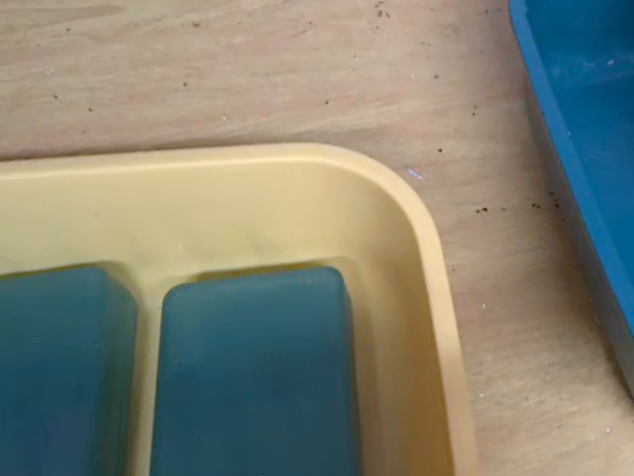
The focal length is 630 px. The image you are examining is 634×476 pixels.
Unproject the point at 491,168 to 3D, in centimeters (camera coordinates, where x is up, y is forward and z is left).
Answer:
(3.4, 32.2, -9.0)

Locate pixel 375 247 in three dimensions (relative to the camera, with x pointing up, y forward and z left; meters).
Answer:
(-0.004, 0.264, -0.025)

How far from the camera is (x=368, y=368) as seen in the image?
26.7cm

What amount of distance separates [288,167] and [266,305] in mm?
53

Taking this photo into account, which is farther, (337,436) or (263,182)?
(263,182)

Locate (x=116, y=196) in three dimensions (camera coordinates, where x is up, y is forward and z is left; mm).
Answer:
(15, 275, 68)

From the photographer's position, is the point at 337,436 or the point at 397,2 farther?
the point at 397,2

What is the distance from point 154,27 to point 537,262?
0.254 m

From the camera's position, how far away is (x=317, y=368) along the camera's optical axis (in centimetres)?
25.3

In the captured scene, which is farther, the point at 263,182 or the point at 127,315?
the point at 127,315

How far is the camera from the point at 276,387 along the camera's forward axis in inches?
9.97

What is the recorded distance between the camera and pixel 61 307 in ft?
0.935

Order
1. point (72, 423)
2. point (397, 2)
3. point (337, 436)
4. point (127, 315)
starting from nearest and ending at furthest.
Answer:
point (337, 436), point (72, 423), point (127, 315), point (397, 2)

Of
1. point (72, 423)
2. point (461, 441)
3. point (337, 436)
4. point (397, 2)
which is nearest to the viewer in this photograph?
point (461, 441)

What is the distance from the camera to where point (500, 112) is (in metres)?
0.340

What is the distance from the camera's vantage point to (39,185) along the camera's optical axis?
27.2 cm

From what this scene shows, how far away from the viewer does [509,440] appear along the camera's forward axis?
0.832ft

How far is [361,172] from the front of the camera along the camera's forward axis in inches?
9.61

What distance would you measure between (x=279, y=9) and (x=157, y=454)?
25.3 cm

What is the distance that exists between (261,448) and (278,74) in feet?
0.674

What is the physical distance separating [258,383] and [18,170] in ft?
0.355

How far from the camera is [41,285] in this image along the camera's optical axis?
29.1 cm

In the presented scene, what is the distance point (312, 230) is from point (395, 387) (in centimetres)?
6.9
